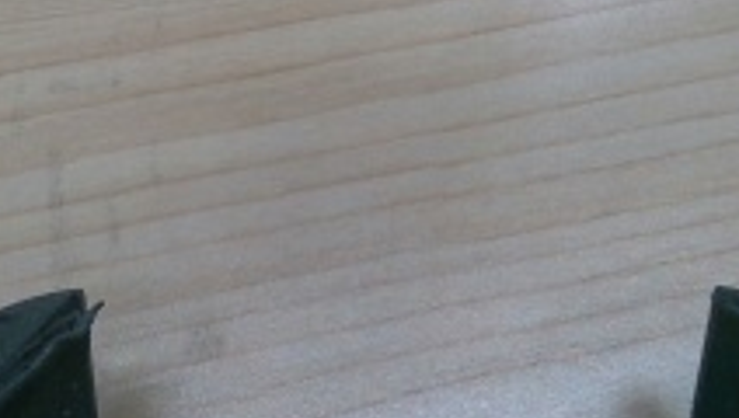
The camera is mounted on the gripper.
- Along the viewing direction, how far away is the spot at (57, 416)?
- Approximately 75mm.
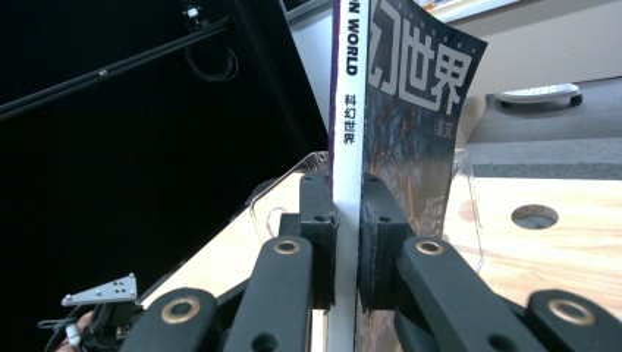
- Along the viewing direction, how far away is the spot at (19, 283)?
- Approximately 1129mm.
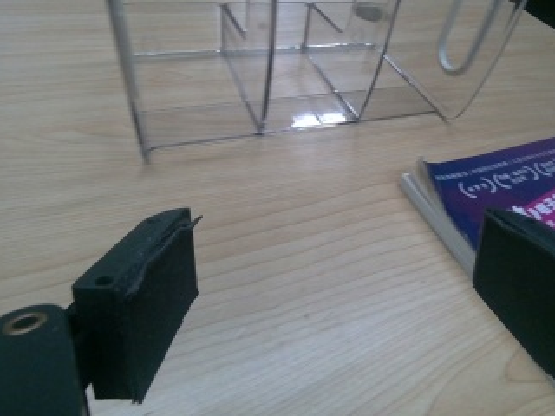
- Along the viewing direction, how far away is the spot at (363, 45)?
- Approximately 383mm.
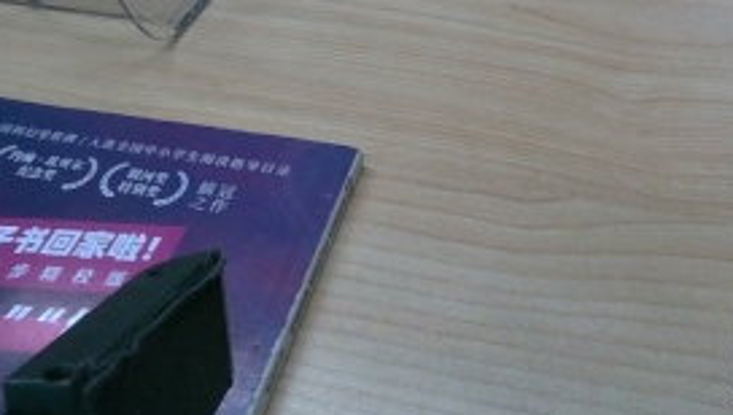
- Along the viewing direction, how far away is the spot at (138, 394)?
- Approximately 69mm.
